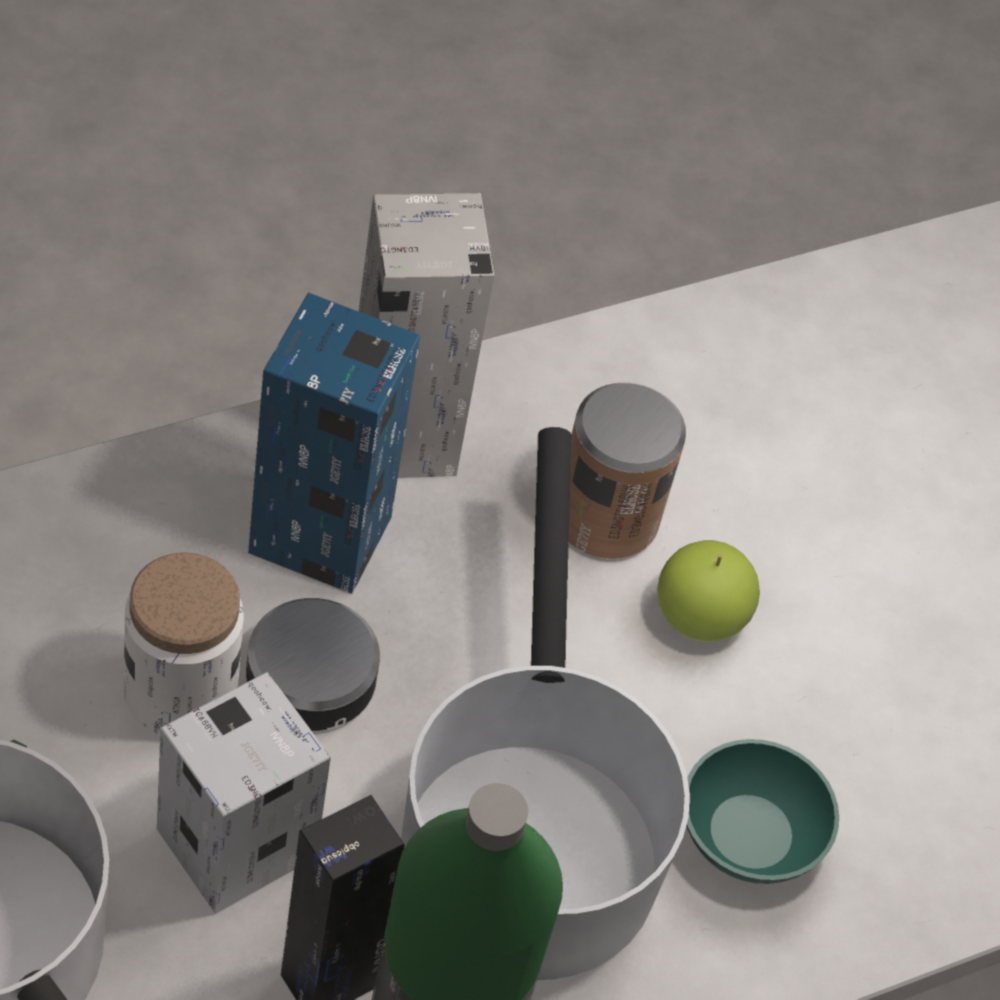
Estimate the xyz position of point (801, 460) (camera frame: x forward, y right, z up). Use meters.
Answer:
(1.868, 0.214, 0.028)

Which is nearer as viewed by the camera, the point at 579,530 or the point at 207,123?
the point at 579,530

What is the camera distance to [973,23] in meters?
3.102

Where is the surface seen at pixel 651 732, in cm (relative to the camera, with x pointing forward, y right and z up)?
(162.4, 9.4, -14.4)

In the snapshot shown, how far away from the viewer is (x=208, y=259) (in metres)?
2.748

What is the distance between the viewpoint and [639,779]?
166.3cm

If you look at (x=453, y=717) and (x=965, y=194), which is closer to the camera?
(x=453, y=717)

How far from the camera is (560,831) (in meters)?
1.666

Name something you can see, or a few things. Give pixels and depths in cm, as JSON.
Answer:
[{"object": "bowl", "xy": [761, 811], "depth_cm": 169.3}]

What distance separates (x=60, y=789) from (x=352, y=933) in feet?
0.658

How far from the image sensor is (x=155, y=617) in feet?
5.217

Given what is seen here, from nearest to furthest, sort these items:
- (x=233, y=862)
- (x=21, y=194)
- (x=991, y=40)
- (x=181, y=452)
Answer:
(x=233, y=862) → (x=181, y=452) → (x=21, y=194) → (x=991, y=40)

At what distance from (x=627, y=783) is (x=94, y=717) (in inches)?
13.50

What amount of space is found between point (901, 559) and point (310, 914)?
552mm

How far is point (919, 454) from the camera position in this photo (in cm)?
188.5

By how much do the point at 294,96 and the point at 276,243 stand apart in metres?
0.215

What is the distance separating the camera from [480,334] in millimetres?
1695

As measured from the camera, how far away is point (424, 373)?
172.1 cm
